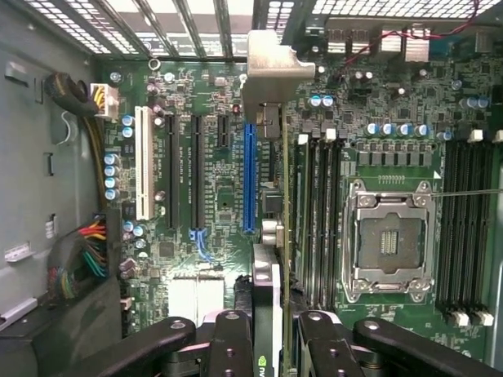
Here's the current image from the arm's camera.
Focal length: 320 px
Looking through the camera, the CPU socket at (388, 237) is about 26.2 cm away.
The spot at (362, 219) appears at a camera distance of 25.8 cm.
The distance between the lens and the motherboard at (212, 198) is 26.0 cm.
